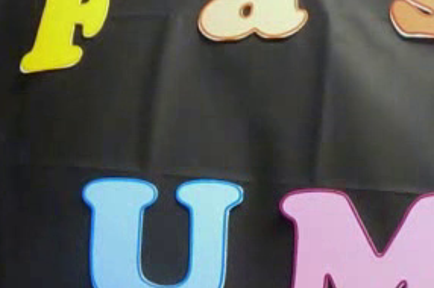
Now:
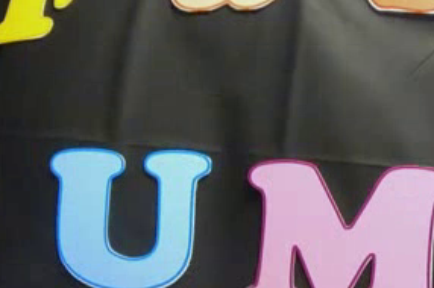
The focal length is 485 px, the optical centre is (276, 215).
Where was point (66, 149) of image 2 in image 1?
[98, 178]
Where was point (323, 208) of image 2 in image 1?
[355, 236]
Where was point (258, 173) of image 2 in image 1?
[290, 202]
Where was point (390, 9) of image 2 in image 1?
[417, 35]
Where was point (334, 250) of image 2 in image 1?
[366, 278]
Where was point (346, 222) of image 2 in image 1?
[378, 249]
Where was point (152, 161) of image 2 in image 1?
[184, 191]
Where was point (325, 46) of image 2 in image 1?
[353, 73]
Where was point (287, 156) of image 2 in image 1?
[318, 185]
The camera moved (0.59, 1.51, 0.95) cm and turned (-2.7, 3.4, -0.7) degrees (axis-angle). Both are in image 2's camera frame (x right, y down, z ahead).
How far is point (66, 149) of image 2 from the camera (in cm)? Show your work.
In image 1: (98, 178)
Lens distortion: too large to triangulate
Depth by eye ≈ 86.8 cm
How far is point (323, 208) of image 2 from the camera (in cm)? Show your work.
In image 1: (355, 236)
Lens distortion: small
Without the rotation = (355, 236) rotated by (2.7, -3.4, 0.7) degrees = (326, 214)
Shift in y = 214 - 208 = 6 px, too small to triangulate
Depth by eye ≈ 80.2 cm
